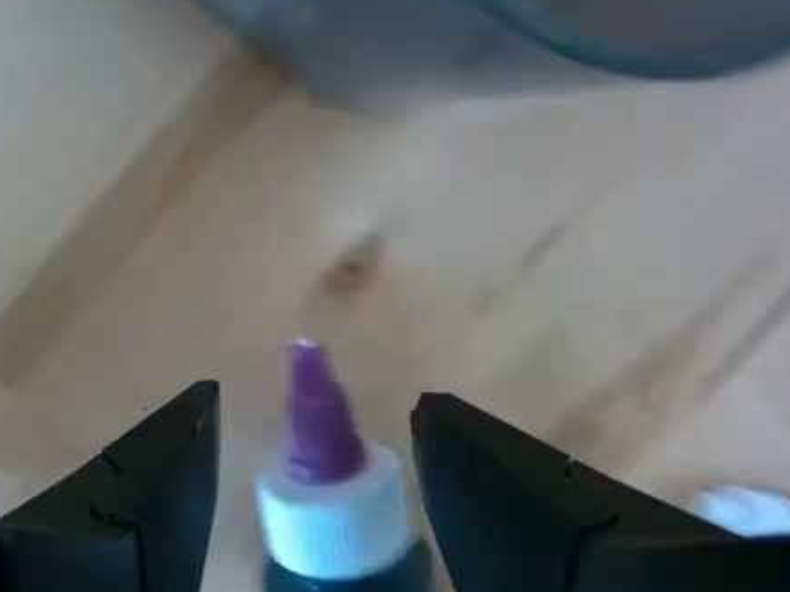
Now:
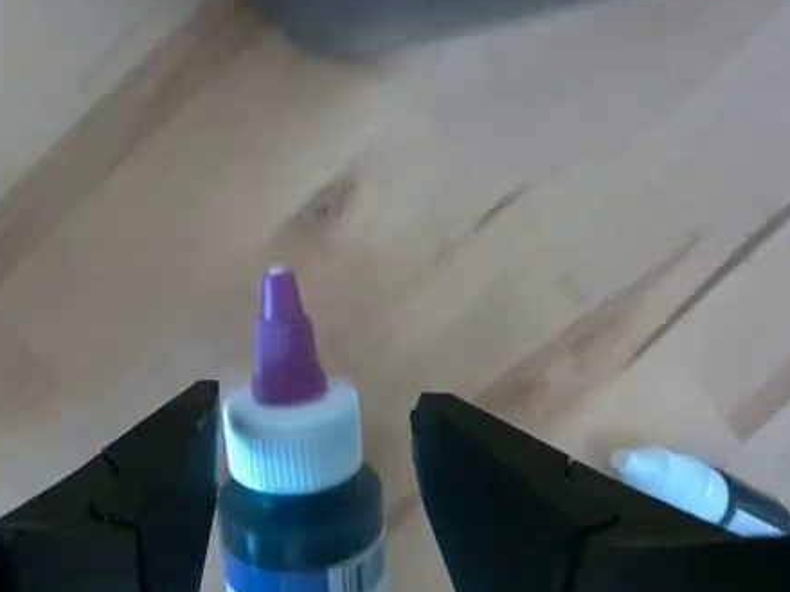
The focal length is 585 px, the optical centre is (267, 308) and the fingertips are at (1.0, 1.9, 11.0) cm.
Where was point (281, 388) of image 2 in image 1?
[317, 466]
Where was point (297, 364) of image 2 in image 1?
[333, 440]
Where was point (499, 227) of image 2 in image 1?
[541, 272]
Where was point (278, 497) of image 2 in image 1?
[322, 581]
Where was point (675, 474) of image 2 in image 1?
[763, 516]
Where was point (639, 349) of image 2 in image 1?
[708, 384]
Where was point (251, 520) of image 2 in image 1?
out of view
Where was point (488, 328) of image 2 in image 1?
[541, 373]
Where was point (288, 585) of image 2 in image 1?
out of view
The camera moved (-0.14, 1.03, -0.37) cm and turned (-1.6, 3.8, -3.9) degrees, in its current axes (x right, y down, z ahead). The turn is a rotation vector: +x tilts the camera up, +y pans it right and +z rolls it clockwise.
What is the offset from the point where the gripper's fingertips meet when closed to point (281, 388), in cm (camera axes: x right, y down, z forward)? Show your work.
In image 1: (317, 466)
Lens distortion: small
Corrected for the turn = (317, 466) rotated by (1.6, -3.8, 3.9) degrees = (268, 450)
Disparity in y = 450 - 388 = 62 px
Pixels from centre = 450 - 308 = 142 px
Depth = (focal length · move down - pixels from centre · move ahead) / disparity = (585 · 1.03 - 142 · (-0.37)) / 62 = (602.55 - (-52.54)) / 62 = 655.09 / 62 = 10.6 cm
Right of the camera = (x - centre x) · depth / focal length = (281 - 267) · 10.6 / 585 = 0.3 cm
Down from the camera = (y - centre y) · depth / focal length = (388 - 308) · 10.6 / 585 = 1.4 cm
Offset = (right, down, depth) - fingertips = (0.3, 1.4, 10.6) - (1.0, 1.9, 11.0) = (-0.7, -0.5, -0.4) cm
Would closing now pinch that exact spot? yes
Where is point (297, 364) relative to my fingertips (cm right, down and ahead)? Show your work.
In image 1: (333, 440)
Lens distortion: small
Corrected for the turn = (333, 440) rotated by (1.6, -3.8, 3.9) degrees = (285, 425)
Disparity in y = 425 - 364 = 61 px
Pixels from centre = 425 - 308 = 117 px
Depth = (focal length · move down - pixels from centre · move ahead) / disparity = (585 · 1.03 - 117 · (-0.37)) / 61 = (602.55 - (-43.29)) / 61 = 645.84 / 61 = 10.6 cm
Right of the camera = (x - centre x) · depth / focal length = (297 - 267) · 10.6 / 585 = 0.5 cm
Down from the camera = (y - centre y) · depth / focal length = (364 - 308) · 10.6 / 585 = 1.0 cm
Offset = (right, down, depth) - fingertips = (0.5, 1.0, 10.6) - (1.0, 1.9, 11.0) = (-0.5, -0.9, -0.4) cm
Would closing now pinch that exact spot? yes
